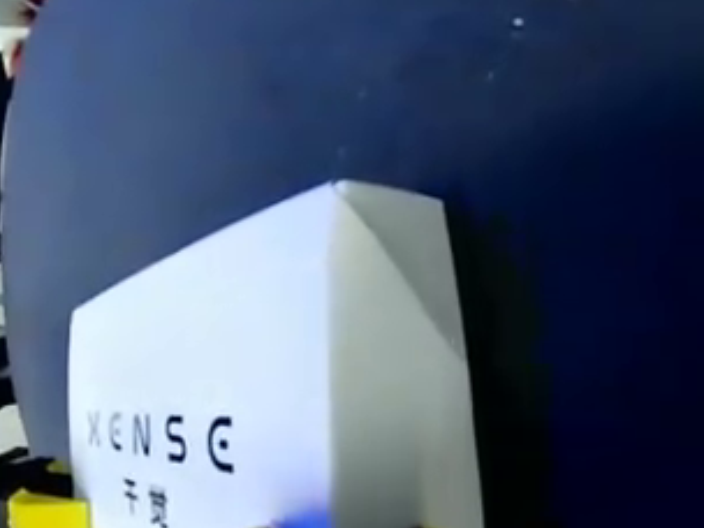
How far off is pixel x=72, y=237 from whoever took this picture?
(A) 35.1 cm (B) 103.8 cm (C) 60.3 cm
A
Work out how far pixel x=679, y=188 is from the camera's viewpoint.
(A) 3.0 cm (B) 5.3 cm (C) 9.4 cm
C
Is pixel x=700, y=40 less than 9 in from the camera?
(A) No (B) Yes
B
